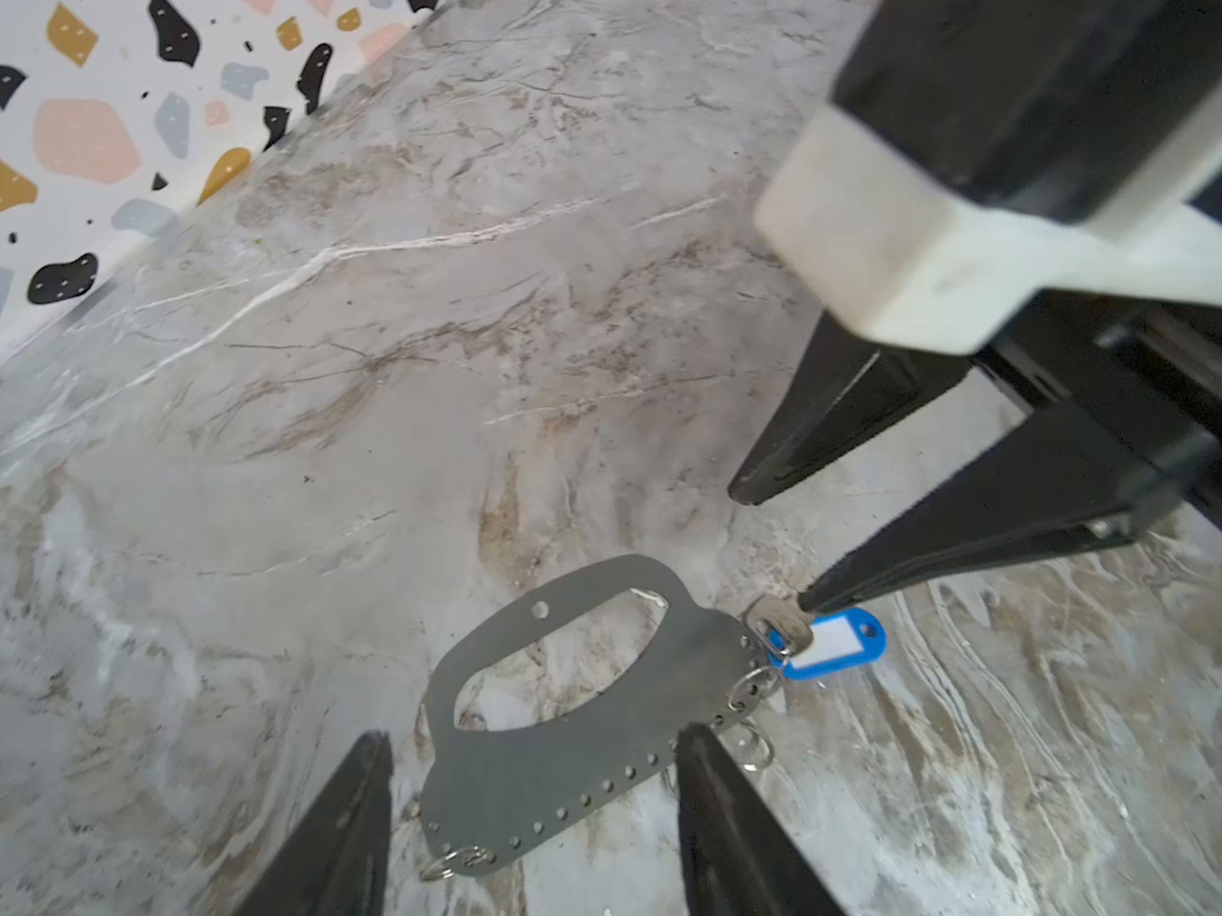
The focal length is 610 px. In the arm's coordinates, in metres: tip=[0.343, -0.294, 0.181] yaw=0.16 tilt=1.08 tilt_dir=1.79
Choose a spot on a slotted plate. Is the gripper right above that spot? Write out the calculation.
Slotted plate: pixel (514, 786)
Where the gripper would land: (574, 834)
Error right in the image ≈ -0.024 m
Error up in the image ≈ 0.015 m
Image right, in the arm's axes = (cos(yaw), sin(yaw)) = (cos(0.16), sin(0.16)) = (0.987, 0.159)
Image up, in the arm's axes = (-sin(yaw), cos(yaw)) = (-0.159, 0.987)
Move = error right * image right + error up * image up = -0.024 * (0.987, 0.159) + 0.015 * (-0.159, 0.987) = (-0.026, 0.011) m
New position = tip + move = (0.343, -0.294) + (-0.026, 0.011) = (0.317, -0.283) m
Length of the move = sqrt((-0.026)^2 + 0.011^2) = 0.028 m
Lined up (within 0.02 m)? 0.028 >= 0.02, so no
